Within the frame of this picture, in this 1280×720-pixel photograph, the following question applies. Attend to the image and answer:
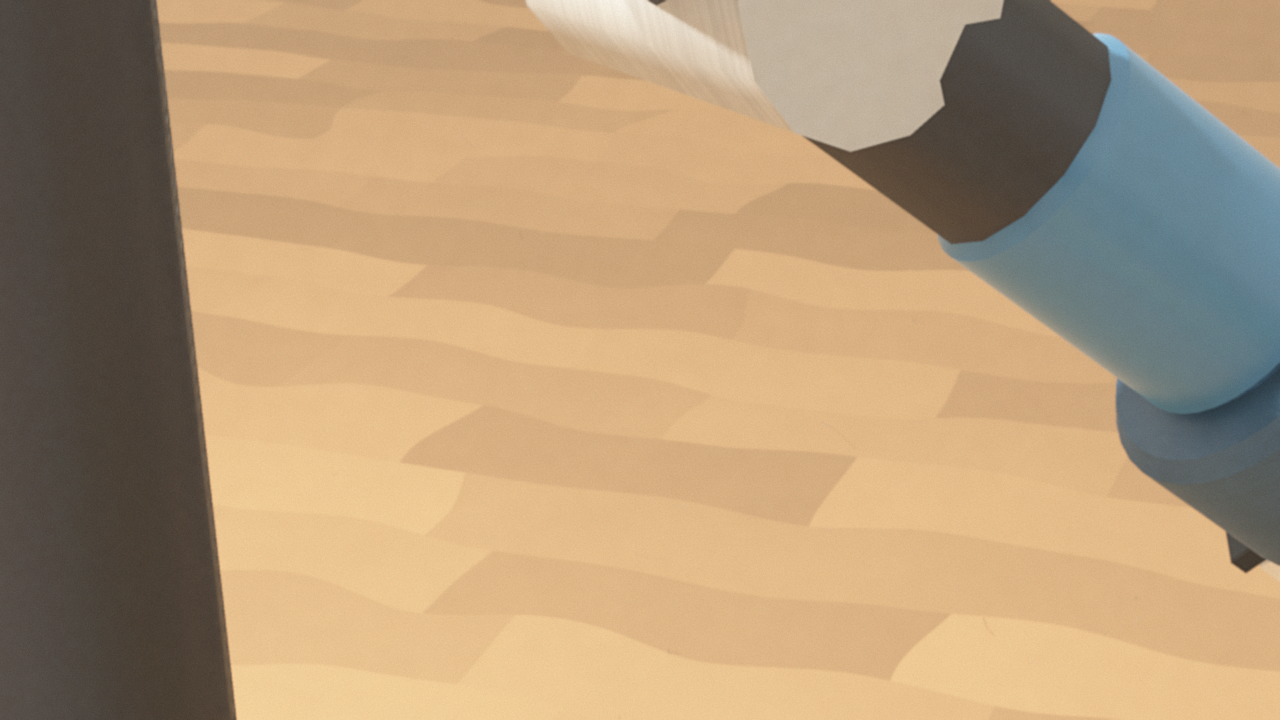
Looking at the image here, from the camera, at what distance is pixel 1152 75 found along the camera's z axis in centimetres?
46.2

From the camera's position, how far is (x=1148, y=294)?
0.461 meters

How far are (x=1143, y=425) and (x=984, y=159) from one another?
3.51 inches

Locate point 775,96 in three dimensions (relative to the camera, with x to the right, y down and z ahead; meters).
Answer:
(0.024, -0.047, 0.413)

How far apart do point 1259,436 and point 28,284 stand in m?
0.296

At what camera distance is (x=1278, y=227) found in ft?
1.531

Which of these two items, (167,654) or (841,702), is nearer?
(167,654)

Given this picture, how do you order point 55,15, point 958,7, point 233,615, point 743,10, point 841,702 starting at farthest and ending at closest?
point 233,615
point 841,702
point 958,7
point 743,10
point 55,15

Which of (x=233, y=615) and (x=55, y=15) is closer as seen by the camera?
(x=55, y=15)

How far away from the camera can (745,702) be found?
2.523ft

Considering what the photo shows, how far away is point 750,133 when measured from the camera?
4.424 feet

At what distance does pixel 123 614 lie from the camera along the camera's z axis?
26.4 cm

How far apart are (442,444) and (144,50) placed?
714 mm

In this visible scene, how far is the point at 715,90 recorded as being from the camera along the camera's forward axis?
0.429 m

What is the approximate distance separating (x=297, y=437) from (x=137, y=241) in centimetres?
72.5

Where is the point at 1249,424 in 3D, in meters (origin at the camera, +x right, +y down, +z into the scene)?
(0.124, 0.013, 0.473)

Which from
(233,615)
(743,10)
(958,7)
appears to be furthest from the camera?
(233,615)

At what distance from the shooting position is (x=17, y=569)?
0.255 meters

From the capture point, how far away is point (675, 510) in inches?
35.47

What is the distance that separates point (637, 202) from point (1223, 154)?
0.786m

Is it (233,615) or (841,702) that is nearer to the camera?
(841,702)

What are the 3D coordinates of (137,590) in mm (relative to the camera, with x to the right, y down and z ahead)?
(-57, 26, 264)

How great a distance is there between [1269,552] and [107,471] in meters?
0.314
